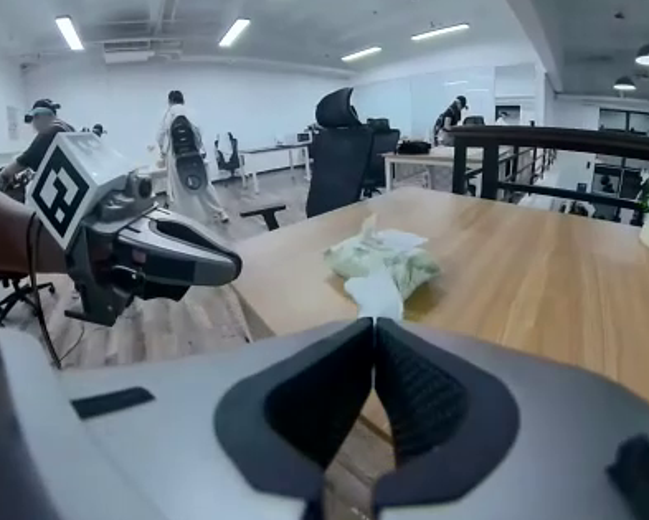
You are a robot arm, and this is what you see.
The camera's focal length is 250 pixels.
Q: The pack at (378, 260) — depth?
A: It's 1.2 feet away.
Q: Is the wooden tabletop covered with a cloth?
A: No, it's bare wood.
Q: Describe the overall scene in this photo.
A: A gripper's dark jaws are in the foreground, pointing toward a wooden table with a pale green, crumpled-looking package on it, and another gripper device reaches in from the left. Behind the table is a bright, open office with white walls, ceiling lights, desks and dark chairs. Several people are in the background, and a dark railing runs along the right side.
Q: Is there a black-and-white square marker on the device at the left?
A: Yes, a cube on the device at the left carries a black-and-white square pattern.
